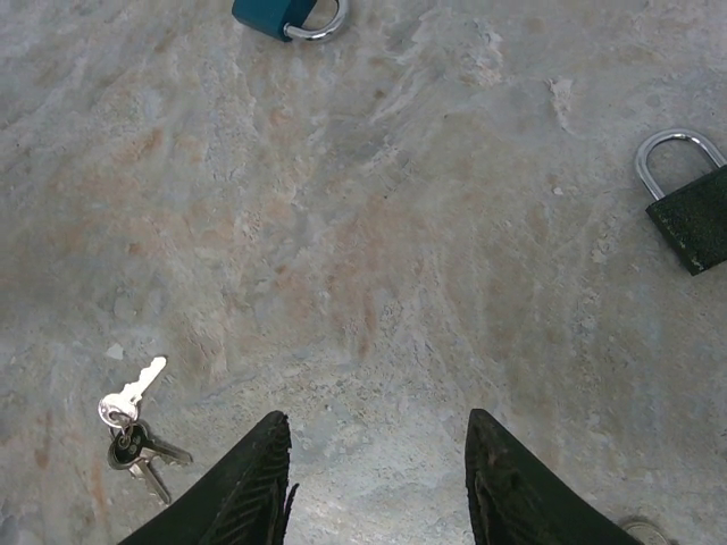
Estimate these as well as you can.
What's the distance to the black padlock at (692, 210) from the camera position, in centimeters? 14.8
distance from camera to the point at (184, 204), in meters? 0.234
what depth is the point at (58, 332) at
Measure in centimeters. 24.9
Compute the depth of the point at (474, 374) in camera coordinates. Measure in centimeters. 17.3
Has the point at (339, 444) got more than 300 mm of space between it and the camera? nope
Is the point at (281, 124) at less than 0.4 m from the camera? yep
